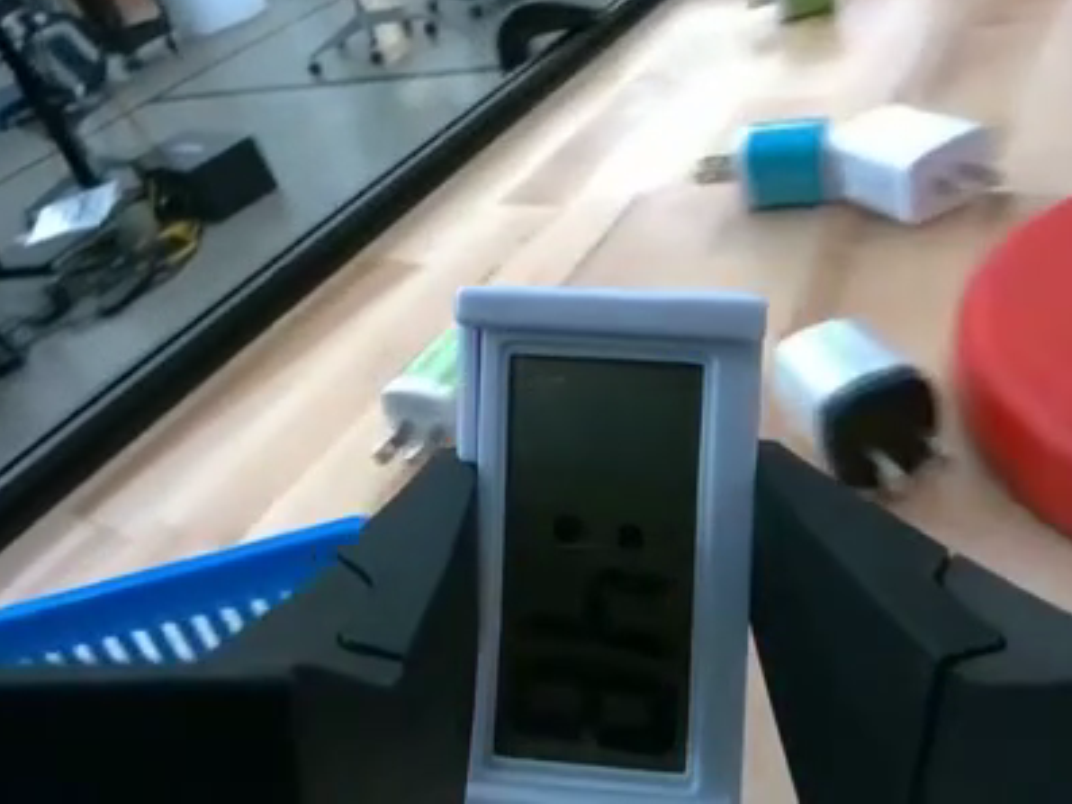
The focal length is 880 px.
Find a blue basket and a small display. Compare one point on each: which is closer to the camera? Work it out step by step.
Blue basket: pixel (157, 616), depth ≈ 18.8 cm
Small display: pixel (600, 484), depth ≈ 9.5 cm
Depths: 9.5 < 18.8
Closer to the camera: small display
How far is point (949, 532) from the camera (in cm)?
20.4
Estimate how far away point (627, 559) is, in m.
0.094
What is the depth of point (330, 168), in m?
3.188
